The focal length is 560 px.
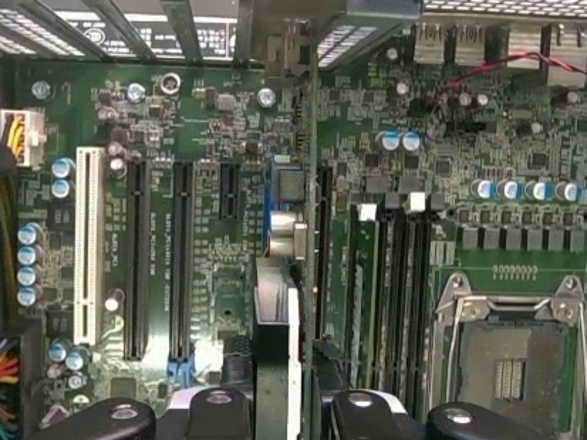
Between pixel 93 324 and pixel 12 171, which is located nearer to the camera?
pixel 12 171

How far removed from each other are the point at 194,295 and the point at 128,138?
2.99 inches

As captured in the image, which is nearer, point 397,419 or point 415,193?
point 397,419

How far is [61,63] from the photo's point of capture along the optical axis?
23.2cm

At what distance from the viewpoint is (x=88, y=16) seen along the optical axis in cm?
15.8

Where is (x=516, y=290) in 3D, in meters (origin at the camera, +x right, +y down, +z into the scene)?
(0.103, 0.032, 0.270)

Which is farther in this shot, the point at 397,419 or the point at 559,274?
the point at 559,274

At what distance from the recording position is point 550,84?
231 millimetres

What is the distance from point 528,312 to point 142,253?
0.18 meters

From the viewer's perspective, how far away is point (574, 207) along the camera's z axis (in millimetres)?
269

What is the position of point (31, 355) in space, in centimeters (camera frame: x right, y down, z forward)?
(-11.0, 5.7, 23.1)

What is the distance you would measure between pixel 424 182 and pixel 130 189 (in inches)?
5.18

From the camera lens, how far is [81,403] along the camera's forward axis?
25.0cm

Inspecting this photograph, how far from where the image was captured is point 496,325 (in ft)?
0.89

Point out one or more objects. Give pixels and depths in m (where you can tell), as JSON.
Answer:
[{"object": "bare CPU socket", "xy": [510, 352], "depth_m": 0.272}, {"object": "gpu", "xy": [276, 374]}, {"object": "motherboard", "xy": [213, 118], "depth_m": 0.244}]

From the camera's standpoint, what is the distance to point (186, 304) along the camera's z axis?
9.88 inches

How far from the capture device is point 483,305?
0.27 metres

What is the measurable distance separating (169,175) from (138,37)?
71 mm
